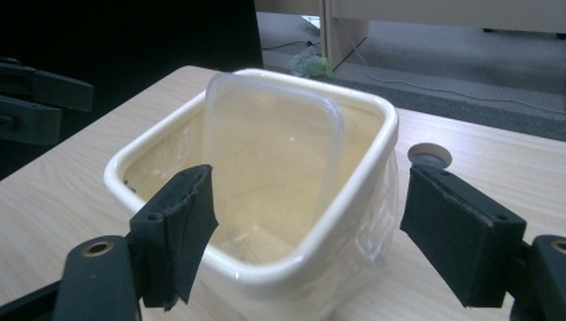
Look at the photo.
depth to the surface at column 455, row 23 (inches) = 54.9
depth reading for the surface at column 122, row 24 (inches) = 37.3
range to the surface at column 369, row 308 (inches) = 9.8
Euclidean the surface at column 122, row 24–the surface at column 378, row 92 (inches) = 50.3
foreground pick, the surface at column 250, row 285 vs the surface at column 378, row 92 = surface at column 250, row 285
distance from the surface at column 250, row 285 to the surface at column 455, row 23 (inches) = 66.6
real distance the surface at column 369, row 308 to the surface at column 239, row 143 (inches) = 7.1
